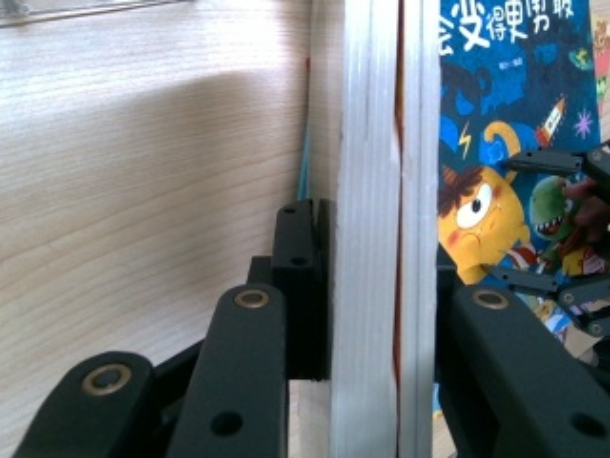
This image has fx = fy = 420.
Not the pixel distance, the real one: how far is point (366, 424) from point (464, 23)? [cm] Somewhere around 24.4 centimetres.
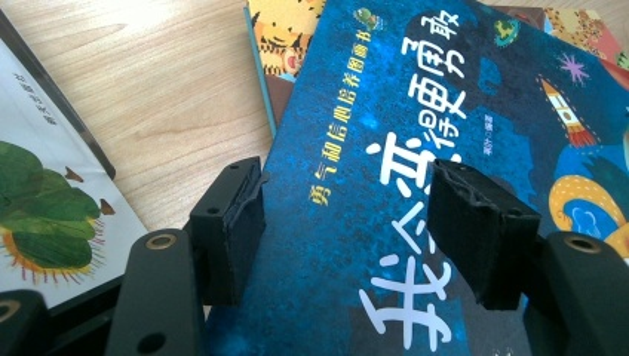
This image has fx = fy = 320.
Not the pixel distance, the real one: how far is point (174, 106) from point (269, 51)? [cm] Somewhere around 5.0 centimetres.
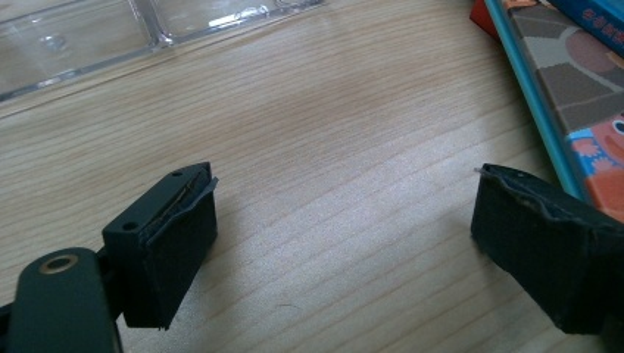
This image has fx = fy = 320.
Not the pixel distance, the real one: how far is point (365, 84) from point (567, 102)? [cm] Somewhere around 6.5 centimetres.
